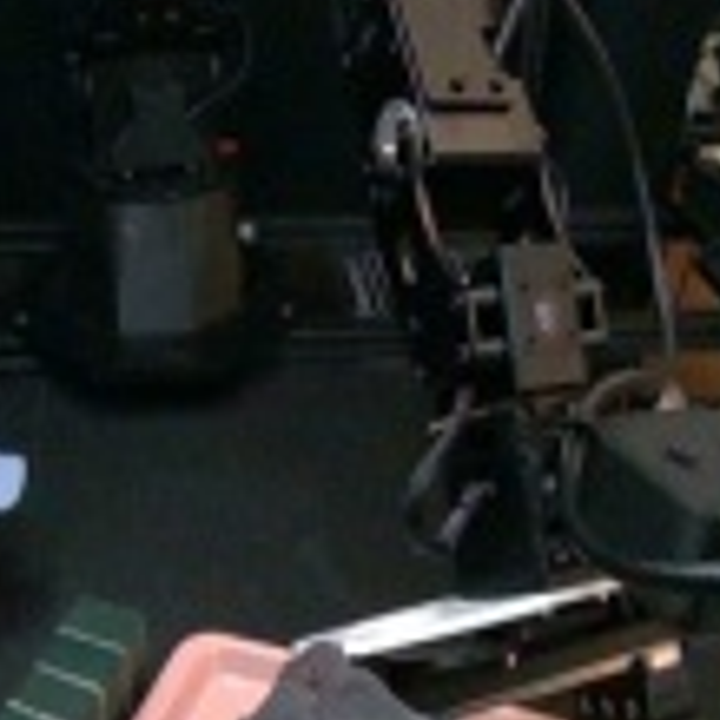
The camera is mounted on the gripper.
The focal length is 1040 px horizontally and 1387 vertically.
1. So how far away from us is the surface at [241, 346] in this picture in millimetres?
730 millimetres
2. So how far away from us is the surface at [128, 617] in this picture in millimetres?
477 millimetres
3. So how far away from us is the surface at [23, 663] in this picture in millimetres?
506 millimetres
4. So how far away from us is the surface at [611, 188] in this picture in millimetres?
1005 millimetres
5. So how far away from us is the surface at [710, 260] in this picture in millimetres?
913 millimetres
6. So how far away from us is the surface at [287, 42] in this picture in millimetres?
894 millimetres
7. what is distance of the surface at [208, 432] to the camera
Use millimetres.
675 millimetres
